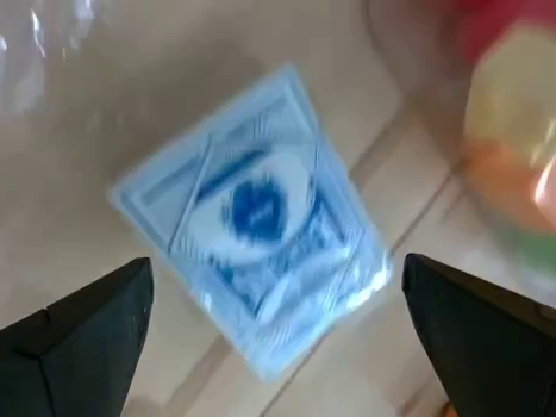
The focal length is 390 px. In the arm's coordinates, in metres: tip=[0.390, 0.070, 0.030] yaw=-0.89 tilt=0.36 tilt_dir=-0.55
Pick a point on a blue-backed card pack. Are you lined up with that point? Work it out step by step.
Blue-backed card pack: at (252, 256)
Where the gripper would land: (279, 272)
Error right in the picture ≈ -0.008 m
Error up in the picture ≈ 0.005 m
Picture right, in the arm's axes = (cos(yaw), sin(yaw)) = (cos(-0.89), sin(-0.89)) = (0.629, -0.777)
Picture up, in the arm's axes = (-sin(yaw), cos(yaw)) = (0.777, 0.629)
Move = error right × picture right + error up × picture up = -0.008 × (0.629, -0.777) + 0.005 × (0.777, 0.629) = (-0.001, 0.009) m
Goal = tip + move = (0.390, 0.070) + (-0.001, 0.009) = (0.389, 0.079) m
Distance to move = √((-0.001)² + 0.009²) = 0.009 m
Lined up (within 0.02 m)? 0.009 < 0.02, so yes
